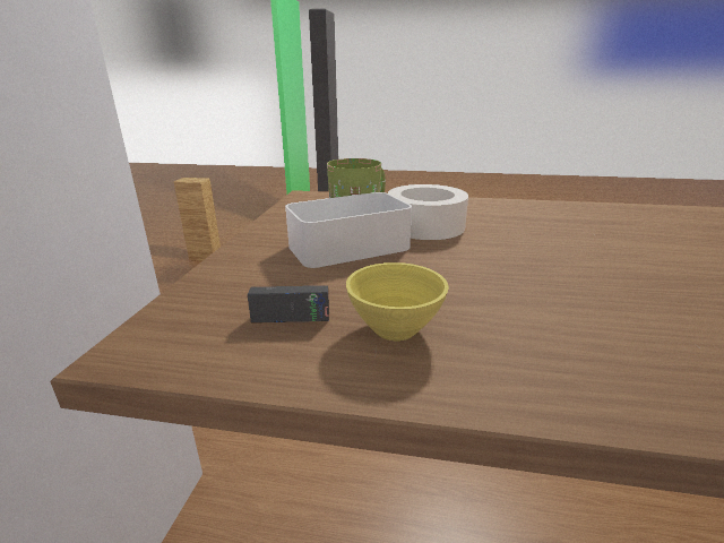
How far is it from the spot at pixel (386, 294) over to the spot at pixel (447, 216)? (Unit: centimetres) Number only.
21.4
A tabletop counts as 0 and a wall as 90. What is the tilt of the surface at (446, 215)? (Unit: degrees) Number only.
90
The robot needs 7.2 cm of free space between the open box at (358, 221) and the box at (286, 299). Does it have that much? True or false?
true
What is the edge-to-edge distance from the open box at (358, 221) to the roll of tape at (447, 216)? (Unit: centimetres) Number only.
0.5
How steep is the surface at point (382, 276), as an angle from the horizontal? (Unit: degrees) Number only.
70
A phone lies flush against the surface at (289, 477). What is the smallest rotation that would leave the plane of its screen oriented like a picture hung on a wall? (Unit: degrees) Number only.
90
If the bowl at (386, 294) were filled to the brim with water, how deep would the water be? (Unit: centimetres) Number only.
4.3
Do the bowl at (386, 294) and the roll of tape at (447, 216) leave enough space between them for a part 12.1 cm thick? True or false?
true
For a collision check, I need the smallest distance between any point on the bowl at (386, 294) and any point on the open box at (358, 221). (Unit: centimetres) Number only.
11.1
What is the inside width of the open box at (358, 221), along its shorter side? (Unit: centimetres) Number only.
8.1
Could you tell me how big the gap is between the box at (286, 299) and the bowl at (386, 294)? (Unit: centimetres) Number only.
2.2
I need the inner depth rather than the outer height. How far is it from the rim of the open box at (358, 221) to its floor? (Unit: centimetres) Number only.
5.3
